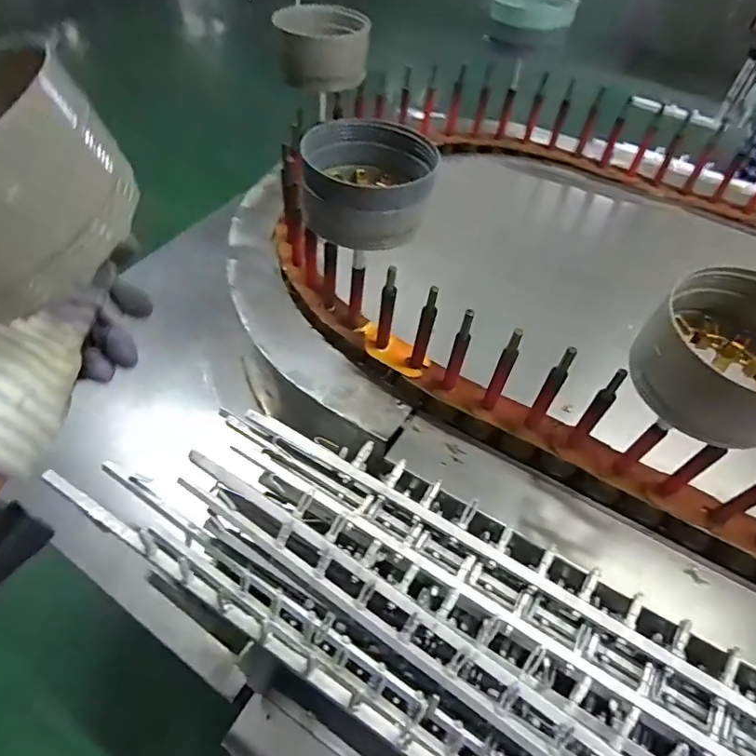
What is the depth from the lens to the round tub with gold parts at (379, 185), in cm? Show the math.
Opposite edges: (300, 163), (439, 163)
Physical size across the view ≈ 14.5 cm
Apparent size = 439 − 300 = 139 px
Focal length ≈ 520 px
Depth = focal length × physical size / apparent size = 520 × 14.5 / 139 = 54.2 cm
